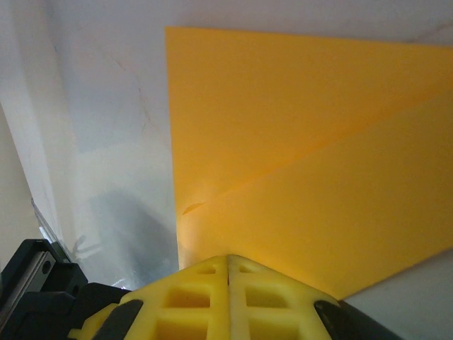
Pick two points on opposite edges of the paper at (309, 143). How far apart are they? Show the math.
Physical size: about 5.8 cm
Endpoints: (309, 37), (309, 284)
Apparent size = 284 - 37 = 247 px
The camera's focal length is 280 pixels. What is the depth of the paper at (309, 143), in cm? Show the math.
Depth = focal length * physical size / apparent size = 280 * 5.8 / 247 = 6.6 cm
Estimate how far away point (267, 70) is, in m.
0.062
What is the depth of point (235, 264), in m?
0.082
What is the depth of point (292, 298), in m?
0.067
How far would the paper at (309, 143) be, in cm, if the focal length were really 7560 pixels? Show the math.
Depth = focal length * physical size / apparent size = 7560 * 5.8 / 247 = 177.5 cm
